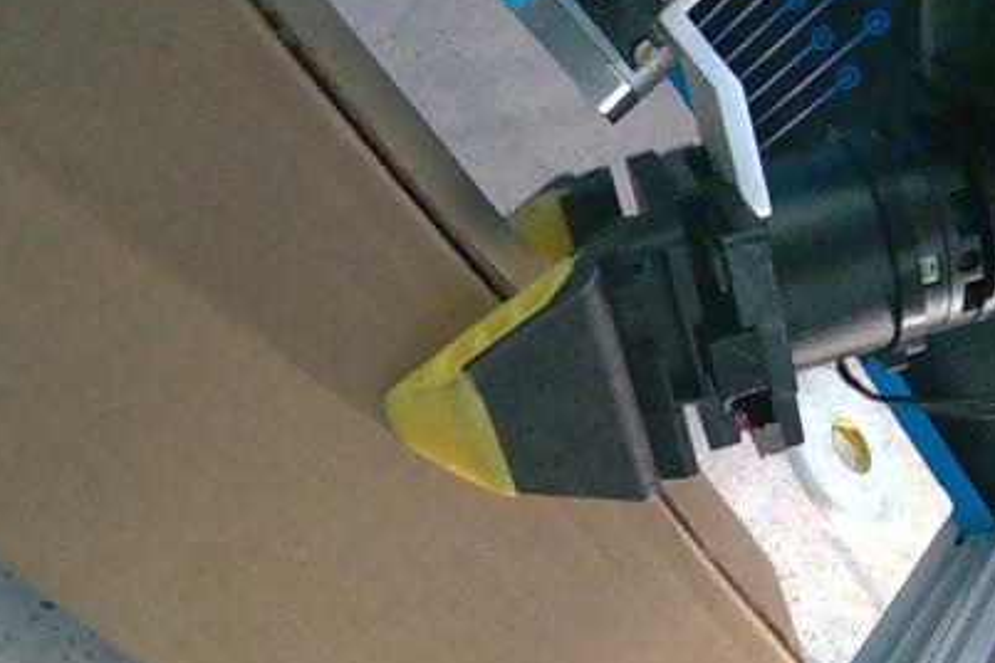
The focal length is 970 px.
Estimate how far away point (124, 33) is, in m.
0.20
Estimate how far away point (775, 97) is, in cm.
76.8
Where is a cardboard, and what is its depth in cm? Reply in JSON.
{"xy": [124, 243], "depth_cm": 21.7}
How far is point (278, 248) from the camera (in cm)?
22.3
